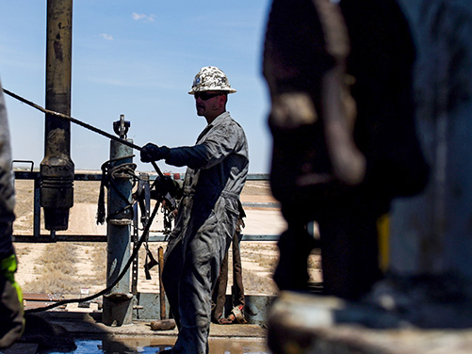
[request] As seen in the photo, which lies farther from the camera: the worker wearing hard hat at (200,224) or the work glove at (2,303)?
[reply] worker wearing hard hat
